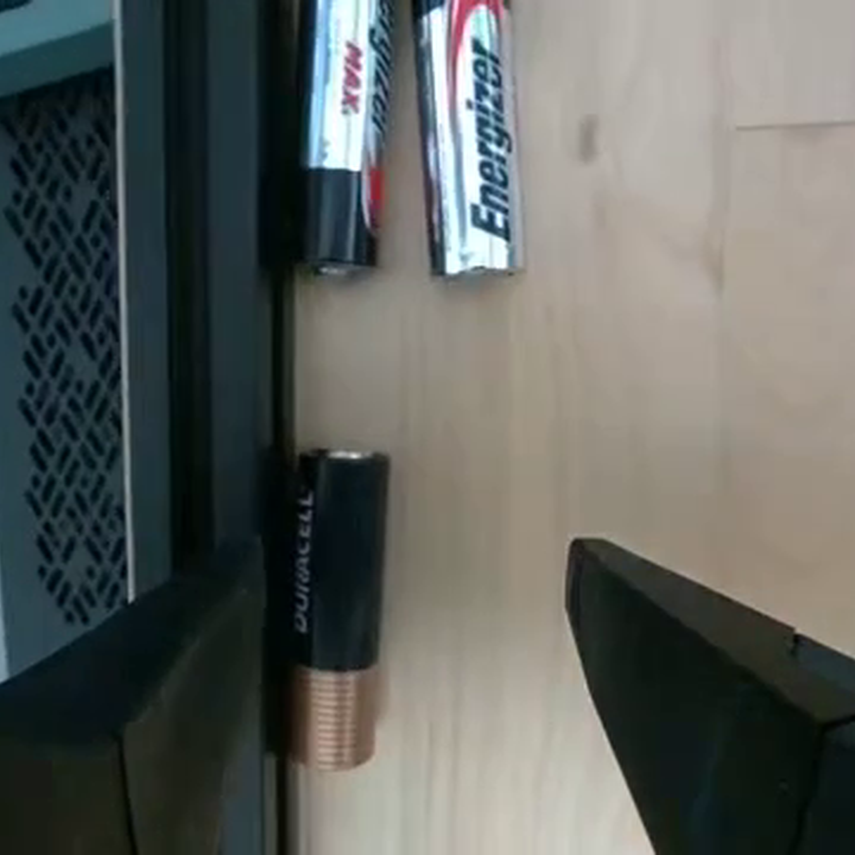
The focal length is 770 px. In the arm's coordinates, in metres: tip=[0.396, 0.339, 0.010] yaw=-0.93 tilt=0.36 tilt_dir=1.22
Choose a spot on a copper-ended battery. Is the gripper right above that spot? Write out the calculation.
Copper-ended battery: pixel (343, 476)
Spot straight below the gripper: (442, 553)
Gap right in the picture ≈ -0.013 m
Gap up in the picture ≈ 0.014 m
Picture right, in the arm's axes = (cos(yaw), sin(yaw)) = (cos(-0.93), sin(-0.93)) = (0.598, -0.802)
Picture up, in the arm's axes = (-sin(yaw), cos(yaw)) = (0.802, 0.598)
Move = gap right * picture right + gap up * picture up = -0.013 * (0.598, -0.802) + 0.014 * (0.802, 0.598) = (0.003, 0.019) m
Goal = tip + move = (0.396, 0.339) + (0.003, 0.019) = (0.399, 0.358) m
Distance to move = sqrt(0.003^2 + 0.019^2) = 0.019 m
Lined up (within 0.02 m)? 0.019 < 0.02, so yes
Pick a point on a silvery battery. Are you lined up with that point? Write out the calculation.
Silvery battery: pixel (464, 43)
Spot straight below the gripper: (442, 553)
Gap right in the picture ≈ 0.004 m
Gap up in the picture ≈ 0.073 m
Picture right, in the arm's axes = (cos(yaw), sin(yaw)) = (cos(-0.93), sin(-0.93)) = (0.598, -0.802)
Picture up, in the arm's axes = (-sin(yaw), cos(yaw)) = (0.802, 0.598)
Move = gap right * picture right + gap up * picture up = 0.004 * (0.598, -0.802) + 0.073 * (0.802, 0.598) = (0.061, 0.040) m
Goal = tip + move = (0.396, 0.339) + (0.061, 0.040) = (0.457, 0.379) m
Distance to move = sqrt(0.061^2 + 0.040^2) = 0.073 m
Lined up (within 0.02 m)? 0.073 >= 0.02, so no
